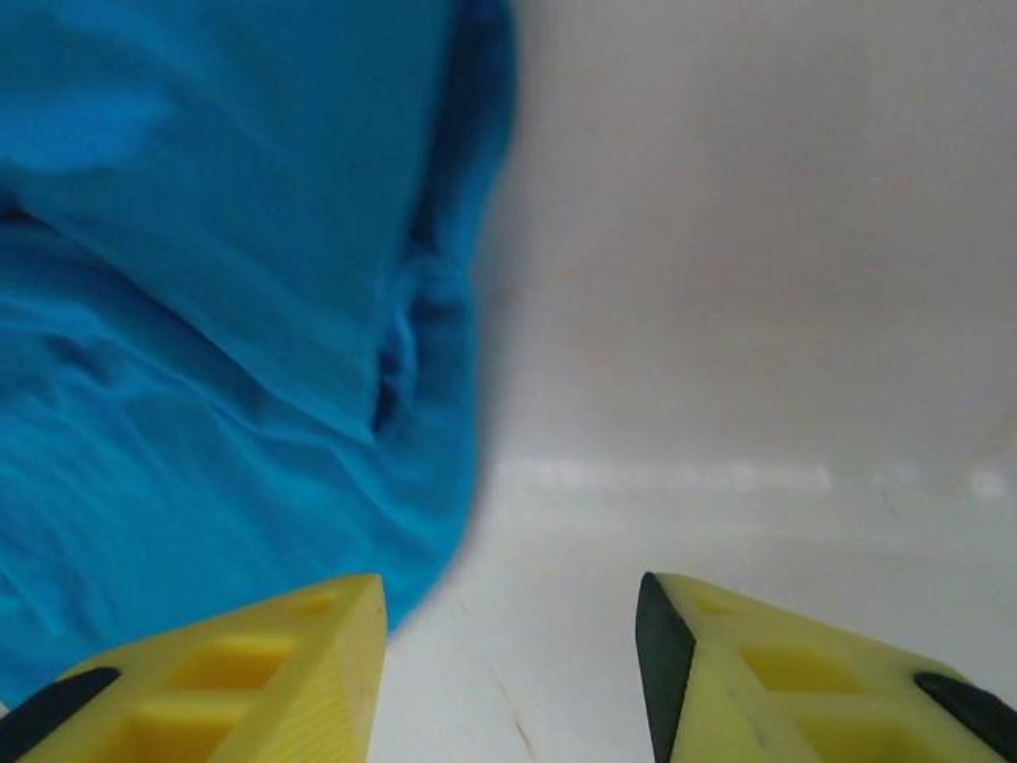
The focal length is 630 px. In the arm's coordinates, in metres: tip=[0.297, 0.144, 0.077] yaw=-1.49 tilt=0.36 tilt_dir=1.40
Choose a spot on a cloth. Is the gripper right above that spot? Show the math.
Cloth: at (245, 183)
Spot straight below the gripper: (605, 429)
Offset right in the picture ≈ -0.089 m
Offset up in the picture ≈ 0.055 m
Picture right, in the arm's axes = (cos(yaw), sin(yaw)) = (cos(-1.49), sin(-1.49)) = (0.081, -0.997)
Picture up, in the arm's axes = (-sin(yaw), cos(yaw)) = (0.997, 0.081)
Move = offset right · picture right + offset up · picture up = -0.089 · (0.081, -0.997) + 0.055 · (0.997, 0.081) = (0.048, 0.093) m
Goal = tip + move = (0.297, 0.144) + (0.048, 0.093) = (0.345, 0.237) m
Length of the move = √(0.048² + 0.093²) = 0.105 m
Lined up (within 0.02 m)? 0.105 ≥ 0.02, so no
